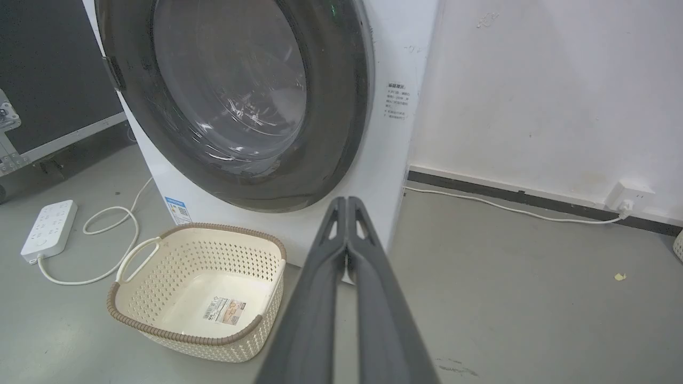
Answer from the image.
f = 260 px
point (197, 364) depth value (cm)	50.8
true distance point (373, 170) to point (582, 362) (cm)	61.5
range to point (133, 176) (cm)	103.4
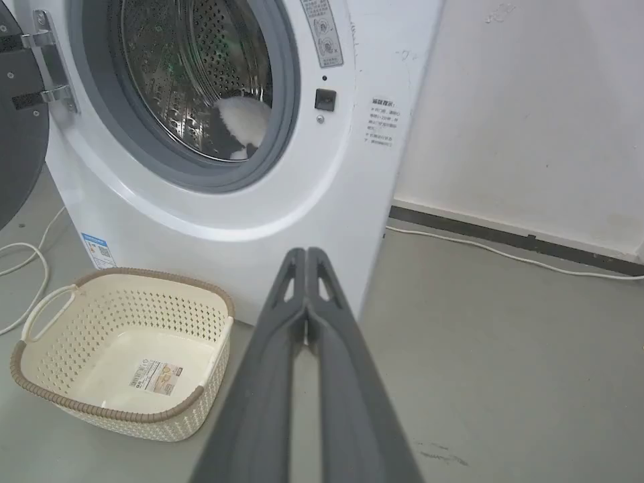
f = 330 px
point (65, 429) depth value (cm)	50.0
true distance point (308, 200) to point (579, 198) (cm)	77.8
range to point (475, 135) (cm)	82.5
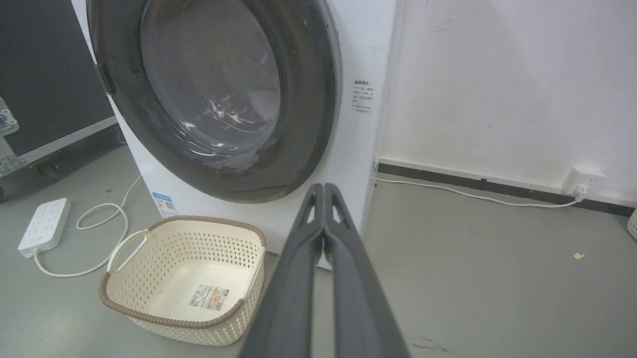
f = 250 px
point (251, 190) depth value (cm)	49.0
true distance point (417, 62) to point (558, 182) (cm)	67.5
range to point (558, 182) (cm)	83.8
